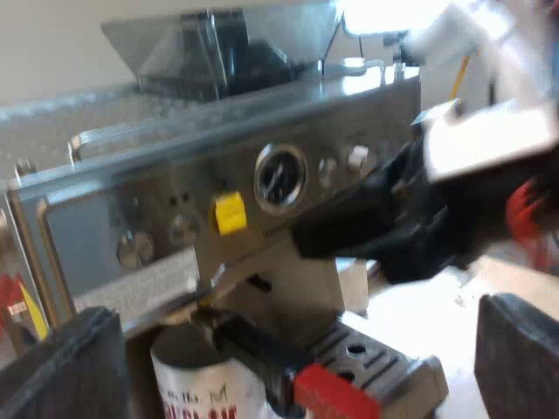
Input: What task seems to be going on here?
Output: Making coffee
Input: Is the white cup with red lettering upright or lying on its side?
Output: The white cup with red lettering is standing upright.
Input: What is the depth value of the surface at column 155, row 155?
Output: about 26.9 cm
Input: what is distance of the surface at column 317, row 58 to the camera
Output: about 41.2 cm
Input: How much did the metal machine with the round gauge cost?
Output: Can't tell from the photo
